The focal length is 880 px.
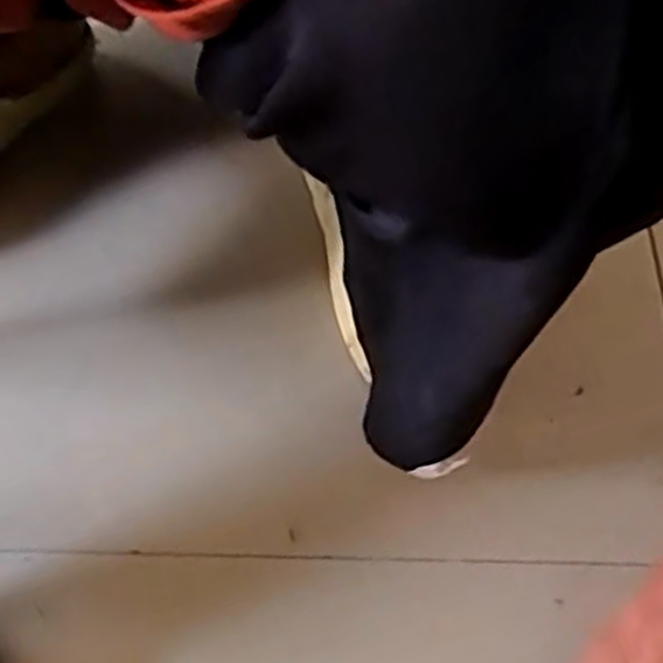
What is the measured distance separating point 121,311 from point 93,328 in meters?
0.02

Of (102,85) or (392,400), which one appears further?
(102,85)

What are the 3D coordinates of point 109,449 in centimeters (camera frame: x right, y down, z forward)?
(-13.0, 7.0, 50.1)

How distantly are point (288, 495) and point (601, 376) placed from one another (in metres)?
0.20

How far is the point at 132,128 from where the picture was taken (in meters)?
0.62

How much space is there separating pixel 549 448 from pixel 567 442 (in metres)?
0.01

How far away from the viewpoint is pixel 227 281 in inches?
22.15

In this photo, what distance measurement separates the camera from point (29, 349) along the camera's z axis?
526 millimetres

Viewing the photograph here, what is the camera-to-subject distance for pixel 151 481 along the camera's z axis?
493mm

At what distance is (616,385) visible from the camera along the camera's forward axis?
21.01 inches

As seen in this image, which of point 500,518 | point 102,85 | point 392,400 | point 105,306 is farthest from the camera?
point 102,85

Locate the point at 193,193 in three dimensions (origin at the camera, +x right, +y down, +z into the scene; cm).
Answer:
(-9.2, -8.9, 58.9)

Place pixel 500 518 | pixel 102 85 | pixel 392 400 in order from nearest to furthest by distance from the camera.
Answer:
pixel 392 400
pixel 500 518
pixel 102 85

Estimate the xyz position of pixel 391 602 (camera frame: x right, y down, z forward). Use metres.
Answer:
(0.031, 0.143, 0.453)

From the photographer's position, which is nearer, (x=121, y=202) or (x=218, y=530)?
(x=218, y=530)

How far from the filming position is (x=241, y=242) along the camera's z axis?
1.875 ft

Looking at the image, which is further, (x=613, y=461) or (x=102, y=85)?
(x=102, y=85)

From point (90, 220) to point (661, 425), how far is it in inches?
14.77

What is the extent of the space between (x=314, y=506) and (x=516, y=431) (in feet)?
0.42

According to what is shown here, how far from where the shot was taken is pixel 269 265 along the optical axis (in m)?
0.56

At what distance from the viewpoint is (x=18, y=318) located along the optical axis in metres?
0.54

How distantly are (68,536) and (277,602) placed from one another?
0.12 meters

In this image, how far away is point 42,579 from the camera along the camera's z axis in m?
0.45
